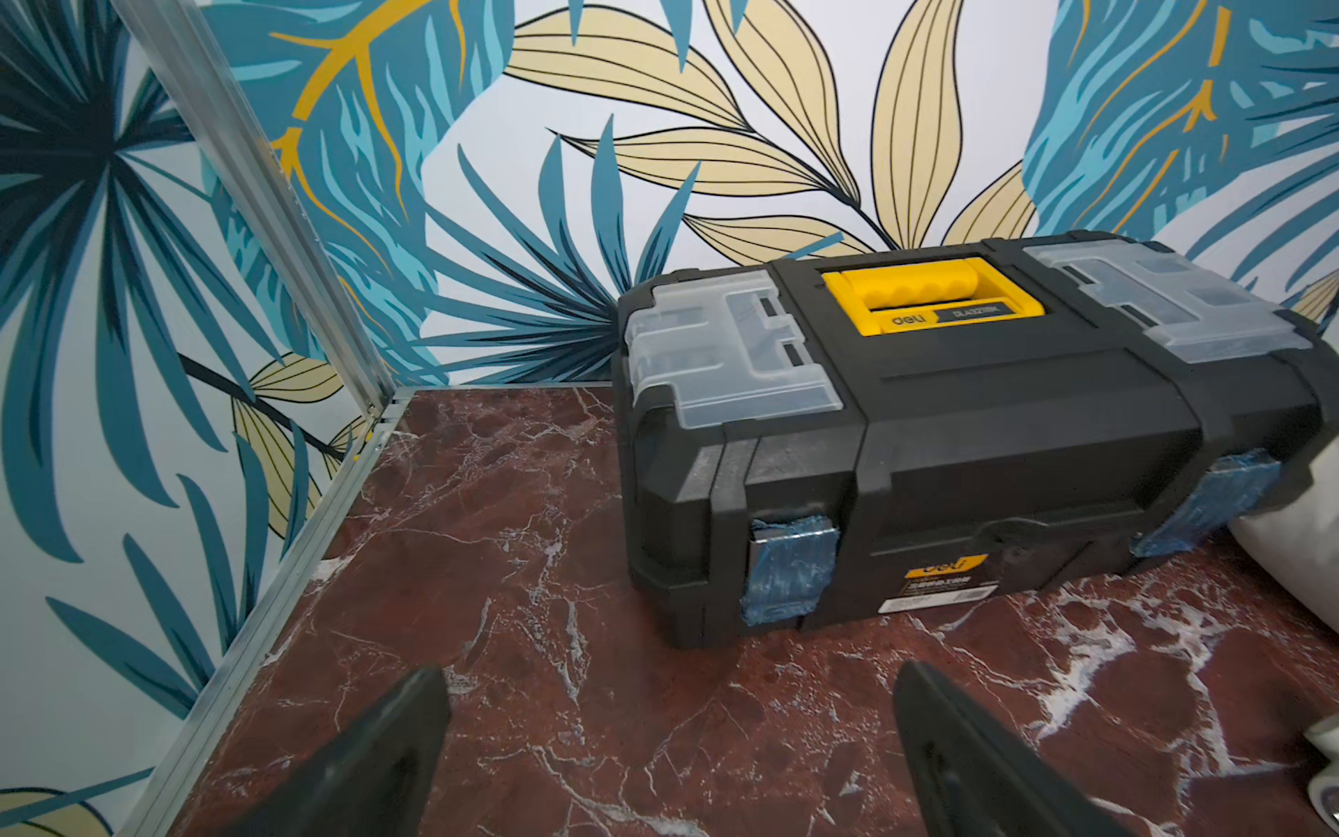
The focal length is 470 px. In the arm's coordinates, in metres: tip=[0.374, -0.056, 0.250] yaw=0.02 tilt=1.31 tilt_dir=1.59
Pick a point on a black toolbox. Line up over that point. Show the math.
Black toolbox: pixel (941, 434)
Going straight down, the gripper lands: below the picture
Offset right in the picture: about 0.134 m
Offset up in the picture: about 0.126 m
Picture right, in the arm's axes = (cos(yaw), sin(yaw)) = (cos(0.02), sin(0.02)) = (1.000, 0.020)
Picture up, in the arm's axes = (-sin(yaw), cos(yaw)) = (-0.020, 1.000)
Move = offset right * picture right + offset up * picture up = 0.134 * (1.000, 0.020) + 0.126 * (-0.020, 1.000) = (0.131, 0.129) m
New position = tip + move = (0.374, -0.056) + (0.131, 0.129) = (0.505, 0.073) m
Length of the move = sqrt(0.131^2 + 0.129^2) = 0.184 m
Lined up already (within 0.02 m)? 0.184 >= 0.02, so no
